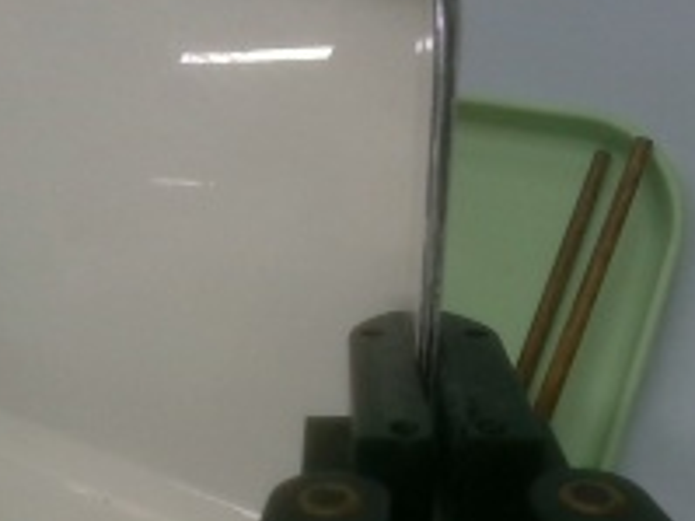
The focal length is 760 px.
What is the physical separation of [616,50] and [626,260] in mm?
64

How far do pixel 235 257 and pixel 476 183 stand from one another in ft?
0.41

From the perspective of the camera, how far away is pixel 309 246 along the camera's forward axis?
4.83 inches

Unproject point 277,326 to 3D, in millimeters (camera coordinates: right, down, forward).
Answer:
(-12, 12, 135)

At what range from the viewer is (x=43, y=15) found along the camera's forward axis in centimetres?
13.2

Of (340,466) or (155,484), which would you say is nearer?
(340,466)

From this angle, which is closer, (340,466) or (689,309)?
(340,466)

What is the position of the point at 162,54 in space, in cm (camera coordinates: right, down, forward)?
(-2.9, -3.3, 12.4)

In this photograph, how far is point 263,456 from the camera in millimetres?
153

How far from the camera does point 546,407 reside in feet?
0.70

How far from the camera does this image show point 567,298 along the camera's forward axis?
0.22m

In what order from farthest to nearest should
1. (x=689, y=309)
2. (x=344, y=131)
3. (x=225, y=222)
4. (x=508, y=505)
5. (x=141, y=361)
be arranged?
(x=689, y=309) > (x=141, y=361) > (x=225, y=222) > (x=344, y=131) > (x=508, y=505)

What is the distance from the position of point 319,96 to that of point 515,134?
139mm

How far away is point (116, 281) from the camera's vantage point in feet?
0.51

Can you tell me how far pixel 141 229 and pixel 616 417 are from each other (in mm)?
134

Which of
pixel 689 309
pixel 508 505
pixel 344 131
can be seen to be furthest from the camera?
pixel 689 309

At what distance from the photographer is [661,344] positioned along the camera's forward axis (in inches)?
8.13

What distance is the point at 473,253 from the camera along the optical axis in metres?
0.24

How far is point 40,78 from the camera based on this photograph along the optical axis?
0.461 feet

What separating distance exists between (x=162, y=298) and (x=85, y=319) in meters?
0.03

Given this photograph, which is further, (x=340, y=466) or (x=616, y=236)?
(x=616, y=236)

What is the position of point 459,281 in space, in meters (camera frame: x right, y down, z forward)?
(0.035, 0.007, 0.237)
